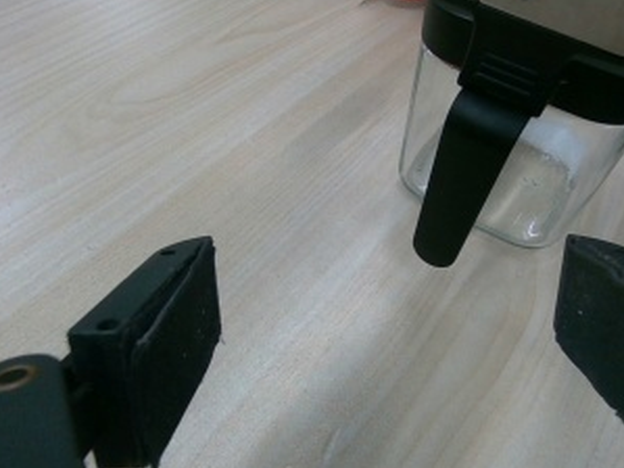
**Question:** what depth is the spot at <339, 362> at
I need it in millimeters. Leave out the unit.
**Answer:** 149

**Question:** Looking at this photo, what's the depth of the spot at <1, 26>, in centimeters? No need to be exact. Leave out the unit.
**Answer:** 26

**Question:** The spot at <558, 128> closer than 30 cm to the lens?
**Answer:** Yep.

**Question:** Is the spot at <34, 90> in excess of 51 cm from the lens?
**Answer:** Nope.

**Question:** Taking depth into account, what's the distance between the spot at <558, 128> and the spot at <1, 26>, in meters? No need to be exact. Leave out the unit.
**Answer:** 0.29

